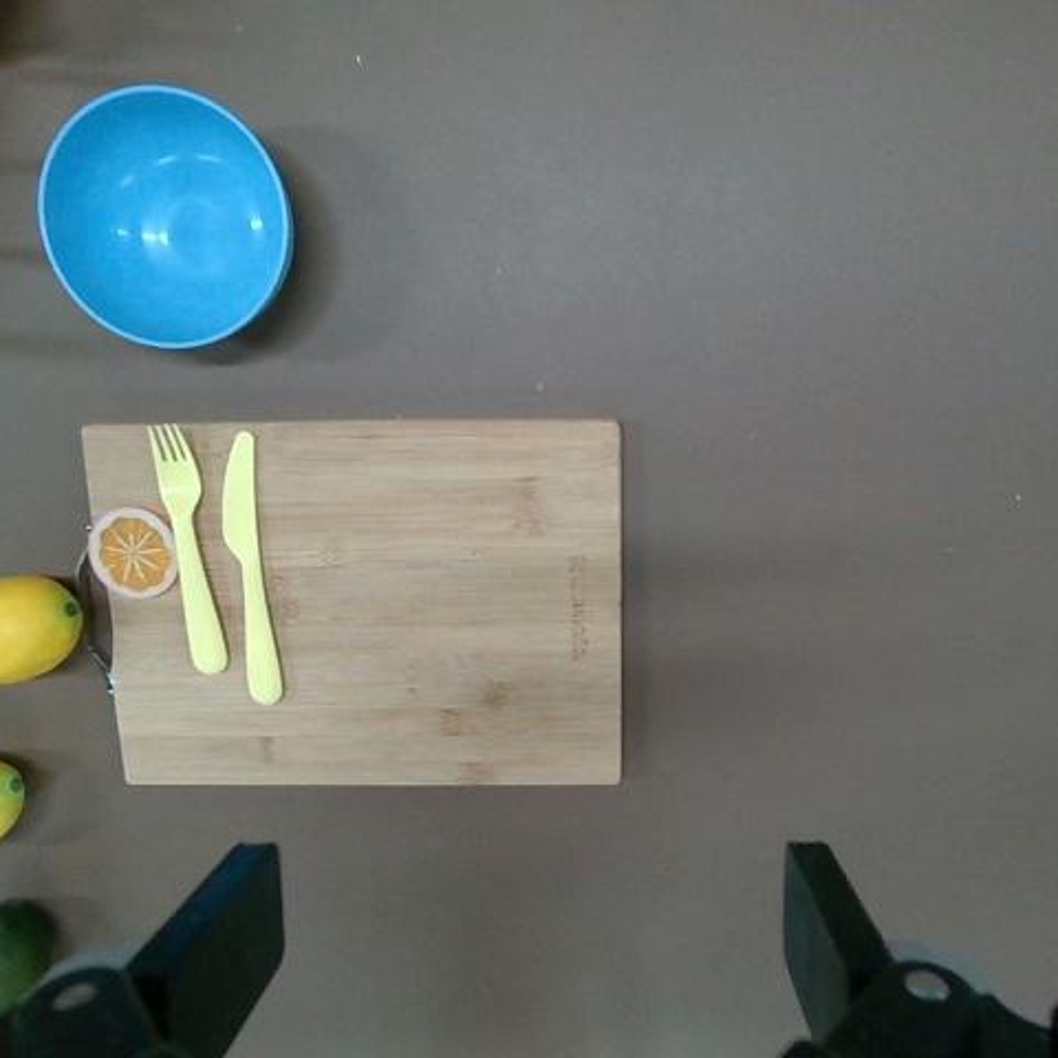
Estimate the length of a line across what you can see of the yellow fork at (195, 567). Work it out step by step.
Real span ≈ 15.7 cm
Edges: (168, 425), (216, 672)
Span in the image = √((216 - 168)² + (672 - 425)²) = 252 px
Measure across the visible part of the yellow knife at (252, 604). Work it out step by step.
Real span ≈ 16.8 cm
Edges: (233, 440), (264, 703)
Span in the image = √((264 - 233)² + (703 - 440)²) = 265 px
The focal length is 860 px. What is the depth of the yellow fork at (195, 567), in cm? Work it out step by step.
Depth = focal length × real span / span in the image = 860 × 15.7 / 252 = 53.6 cm
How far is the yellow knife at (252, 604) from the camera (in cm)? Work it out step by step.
Depth = focal length × real span / span in the image = 860 × 16.8 / 265 = 54.5 cm
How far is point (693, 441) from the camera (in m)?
0.529
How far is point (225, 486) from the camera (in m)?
0.521
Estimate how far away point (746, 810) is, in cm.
57.6
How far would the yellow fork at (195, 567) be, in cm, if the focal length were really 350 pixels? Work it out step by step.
Depth = focal length × real span / span in the image = 350 × 15.7 / 252 = 21.8 cm
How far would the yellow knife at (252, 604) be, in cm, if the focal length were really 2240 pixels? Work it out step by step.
Depth = focal length × real span / span in the image = 2240 × 16.8 / 265 = 142.0 cm
